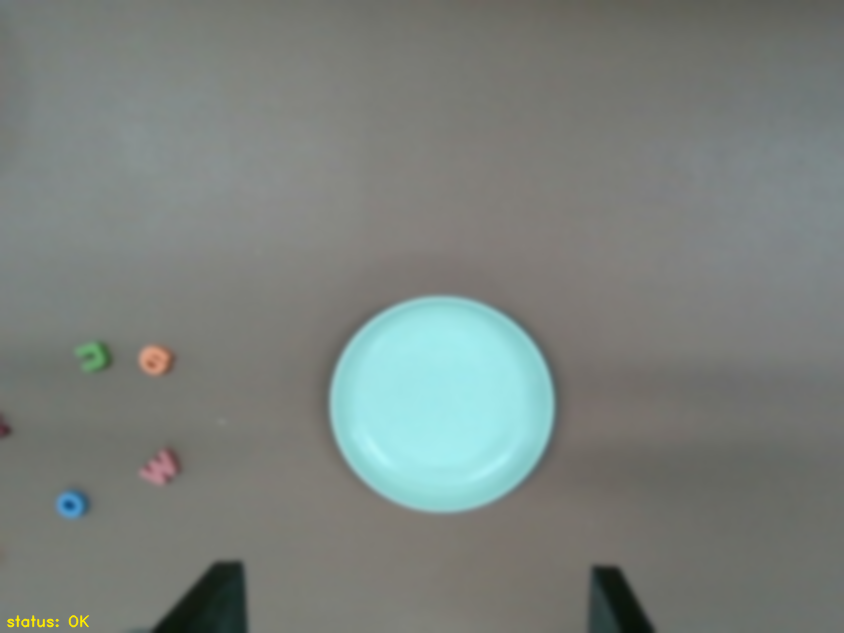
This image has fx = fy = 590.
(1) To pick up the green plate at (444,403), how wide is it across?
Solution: 20 centimeters
